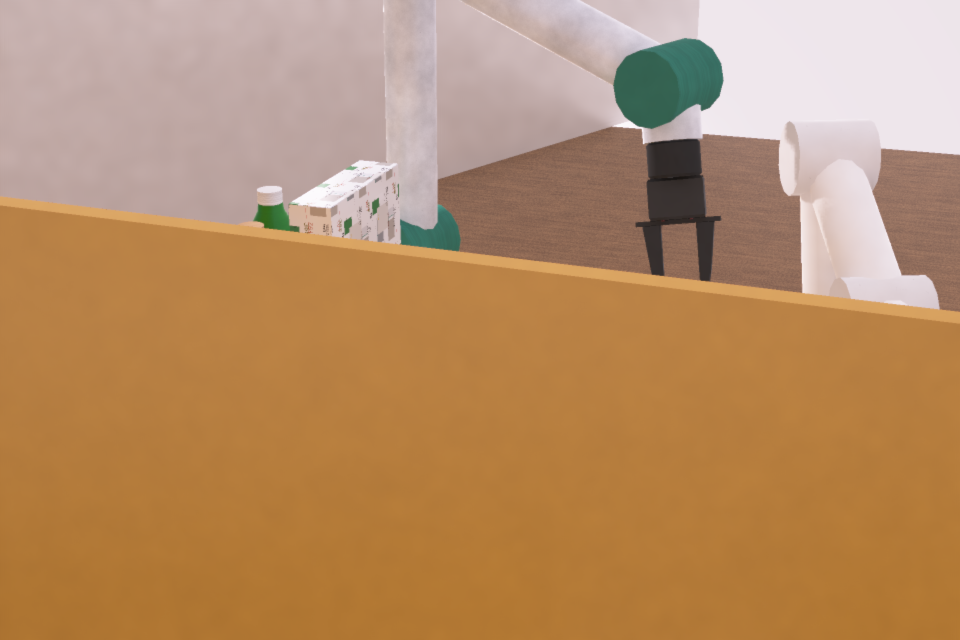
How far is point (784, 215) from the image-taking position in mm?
4825

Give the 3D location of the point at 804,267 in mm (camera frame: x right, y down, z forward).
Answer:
(377, -61, 1502)

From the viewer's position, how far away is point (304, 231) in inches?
57.39

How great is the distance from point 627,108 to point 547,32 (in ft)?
0.457

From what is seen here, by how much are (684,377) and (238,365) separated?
35.0 centimetres

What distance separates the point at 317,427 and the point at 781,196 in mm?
4294

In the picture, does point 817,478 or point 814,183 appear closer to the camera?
point 817,478

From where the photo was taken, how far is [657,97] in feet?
4.937

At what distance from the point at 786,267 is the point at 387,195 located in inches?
116.25

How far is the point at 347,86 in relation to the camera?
4.819 m

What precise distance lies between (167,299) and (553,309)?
316 millimetres

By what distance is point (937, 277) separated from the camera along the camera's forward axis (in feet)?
13.805

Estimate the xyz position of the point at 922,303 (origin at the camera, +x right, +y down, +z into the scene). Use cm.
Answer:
(46.7, -1.7, 136.4)

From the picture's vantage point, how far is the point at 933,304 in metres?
1.364

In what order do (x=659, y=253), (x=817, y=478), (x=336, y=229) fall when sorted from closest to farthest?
(x=817, y=478), (x=336, y=229), (x=659, y=253)

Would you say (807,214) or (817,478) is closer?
(817,478)

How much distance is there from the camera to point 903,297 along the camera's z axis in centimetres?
136.5

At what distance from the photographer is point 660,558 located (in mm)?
925

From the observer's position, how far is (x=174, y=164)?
4.339m

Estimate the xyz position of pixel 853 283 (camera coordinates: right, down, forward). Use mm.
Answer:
(398, -39, 1376)

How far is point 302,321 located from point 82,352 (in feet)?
0.701

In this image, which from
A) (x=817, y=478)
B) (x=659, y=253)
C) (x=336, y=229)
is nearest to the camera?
(x=817, y=478)
